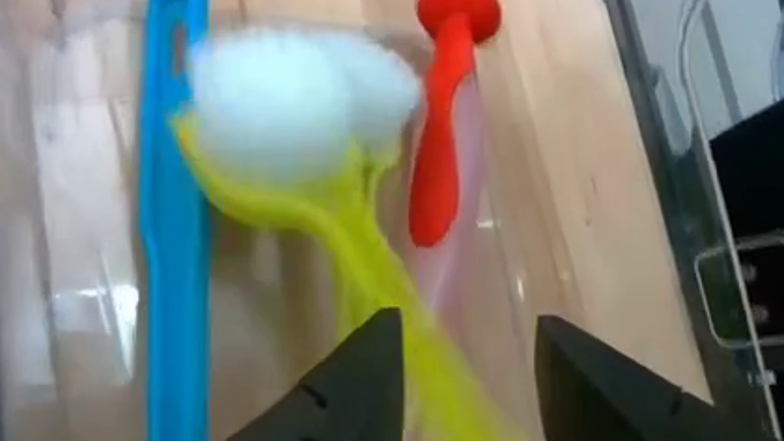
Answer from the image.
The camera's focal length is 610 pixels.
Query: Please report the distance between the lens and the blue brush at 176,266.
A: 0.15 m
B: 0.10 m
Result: A
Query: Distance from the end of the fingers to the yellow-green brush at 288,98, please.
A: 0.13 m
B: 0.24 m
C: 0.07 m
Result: C
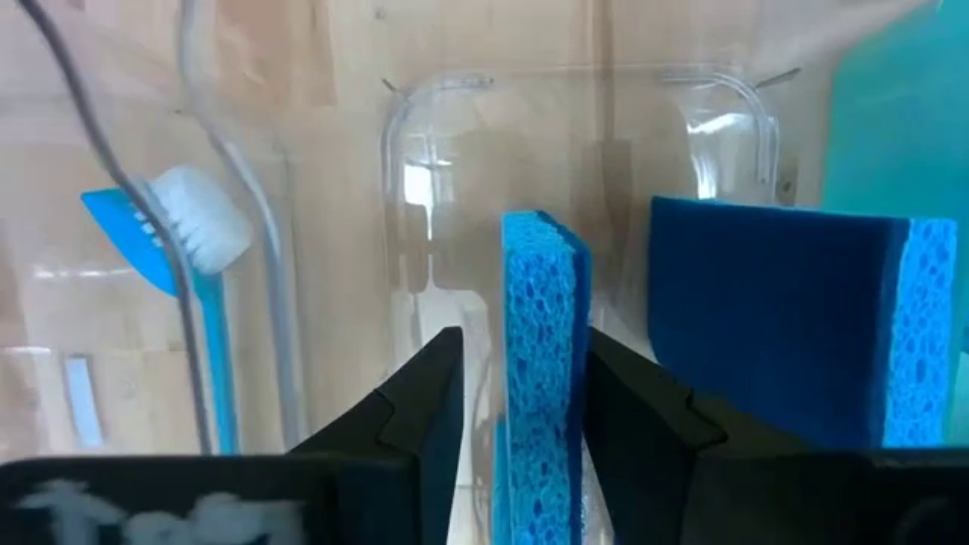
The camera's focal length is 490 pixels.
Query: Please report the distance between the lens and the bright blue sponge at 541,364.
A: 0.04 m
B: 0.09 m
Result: B
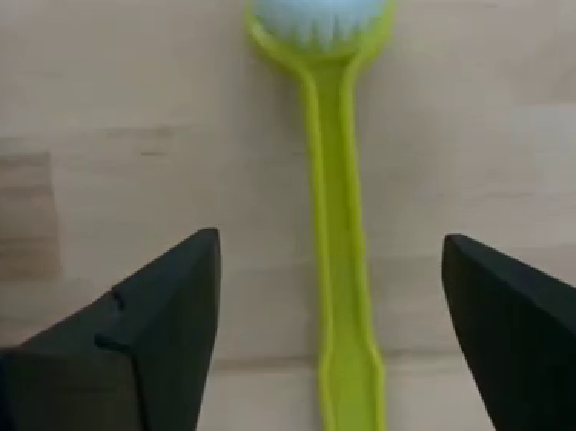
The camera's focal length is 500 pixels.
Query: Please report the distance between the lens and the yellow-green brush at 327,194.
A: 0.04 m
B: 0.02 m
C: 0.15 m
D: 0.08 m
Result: C
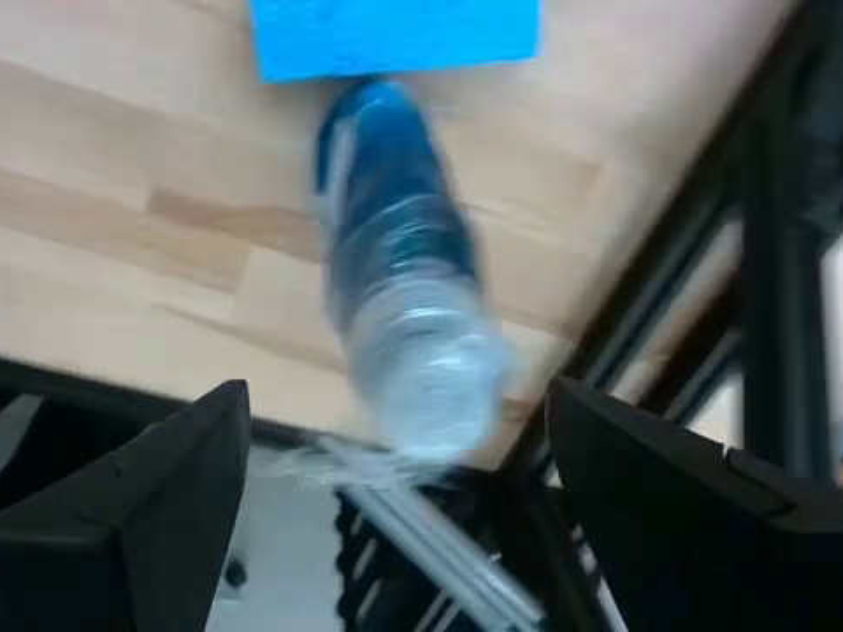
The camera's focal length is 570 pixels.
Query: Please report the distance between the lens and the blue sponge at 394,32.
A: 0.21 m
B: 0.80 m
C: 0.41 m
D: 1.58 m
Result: A
